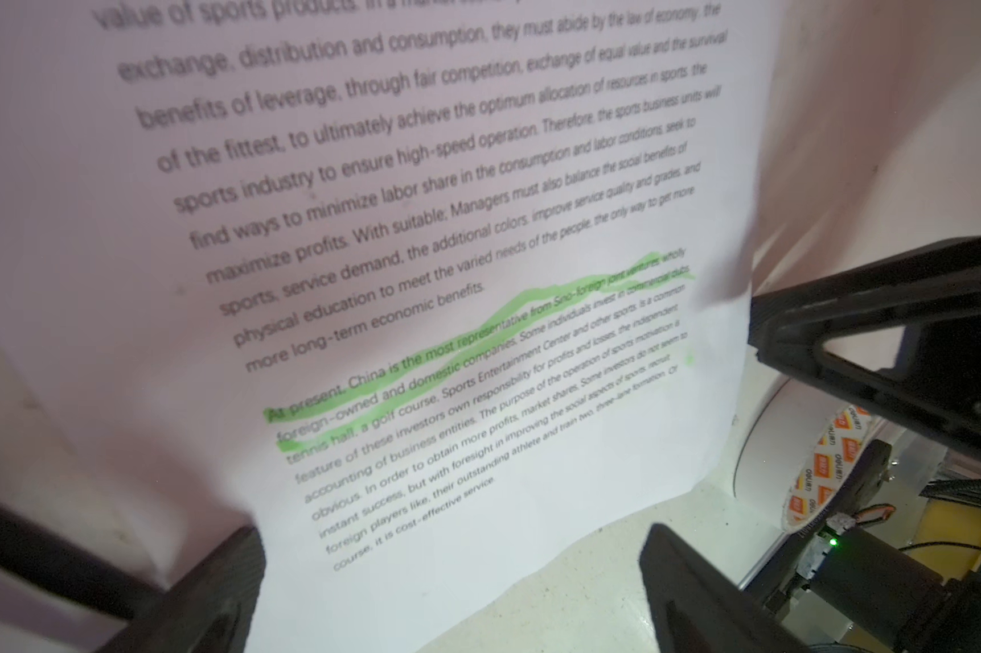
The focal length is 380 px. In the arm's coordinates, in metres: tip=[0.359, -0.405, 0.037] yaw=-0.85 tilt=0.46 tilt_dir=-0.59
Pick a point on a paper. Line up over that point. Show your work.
Paper: at (345, 252)
Spot straight below the gripper: (407, 495)
Gap right in the picture: about -0.013 m
Gap up in the picture: about 0.067 m
Picture right, in the arm's axes = (cos(yaw), sin(yaw)) = (cos(-0.85), sin(-0.85)) = (0.660, -0.751)
Picture up, in the arm's axes = (-sin(yaw), cos(yaw)) = (0.751, 0.660)
Move = gap right * picture right + gap up * picture up = -0.013 * (0.660, -0.751) + 0.067 * (0.751, 0.660) = (0.042, 0.054) m
New position = tip + move = (0.359, -0.405) + (0.042, 0.054) = (0.401, -0.351) m
Length of the move = sqrt(0.042^2 + 0.054^2) = 0.068 m
Lined up to begin with (within 0.02 m)? 0.068 >= 0.02, so no
